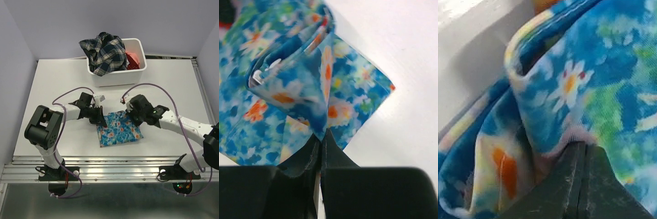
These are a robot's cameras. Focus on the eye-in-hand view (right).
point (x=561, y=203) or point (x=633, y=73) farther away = point (x=633, y=73)
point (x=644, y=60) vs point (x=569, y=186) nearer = point (x=569, y=186)
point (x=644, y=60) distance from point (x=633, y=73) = 0.006 m
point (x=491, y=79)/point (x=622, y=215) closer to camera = point (x=622, y=215)
